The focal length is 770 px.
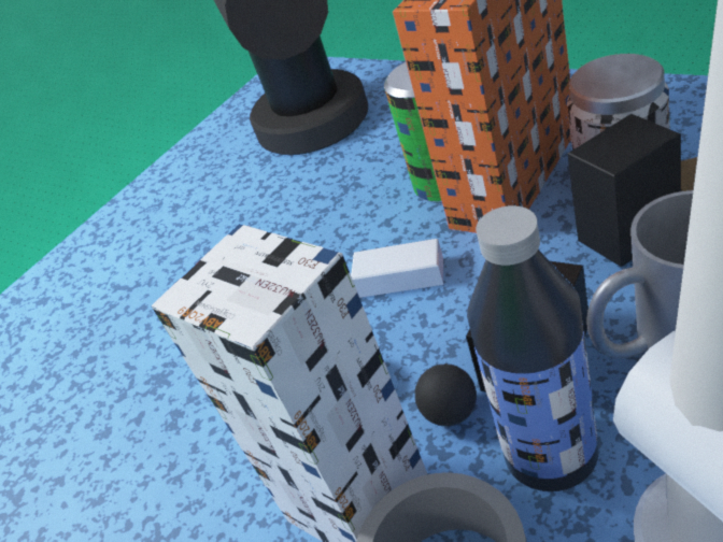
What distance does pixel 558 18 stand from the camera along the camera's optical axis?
0.669m

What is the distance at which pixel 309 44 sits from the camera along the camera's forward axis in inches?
31.43

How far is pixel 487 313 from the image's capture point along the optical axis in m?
0.396

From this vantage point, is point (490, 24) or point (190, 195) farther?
point (190, 195)

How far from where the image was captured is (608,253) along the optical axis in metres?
0.606

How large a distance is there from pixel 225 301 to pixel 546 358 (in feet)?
0.545

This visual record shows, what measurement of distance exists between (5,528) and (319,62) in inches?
21.26

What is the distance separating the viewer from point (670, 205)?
0.484 meters

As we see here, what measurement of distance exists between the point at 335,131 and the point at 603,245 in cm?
35.6

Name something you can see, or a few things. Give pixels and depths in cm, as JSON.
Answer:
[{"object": "bottle", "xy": [533, 355], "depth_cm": 39.4}, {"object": "box", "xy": [487, 98], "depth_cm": 57.9}, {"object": "ball", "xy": [445, 395], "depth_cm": 50.8}]

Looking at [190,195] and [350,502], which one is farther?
[190,195]

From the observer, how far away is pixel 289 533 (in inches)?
19.95

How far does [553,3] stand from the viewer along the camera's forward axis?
653 mm

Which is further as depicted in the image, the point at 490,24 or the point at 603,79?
the point at 603,79

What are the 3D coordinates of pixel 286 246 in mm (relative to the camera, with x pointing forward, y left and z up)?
(389, 38, 12)

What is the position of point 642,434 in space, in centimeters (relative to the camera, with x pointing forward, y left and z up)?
(34.3, -12.7, -7.4)

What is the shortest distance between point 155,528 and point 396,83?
0.406 meters

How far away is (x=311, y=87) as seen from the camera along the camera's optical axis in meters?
0.845
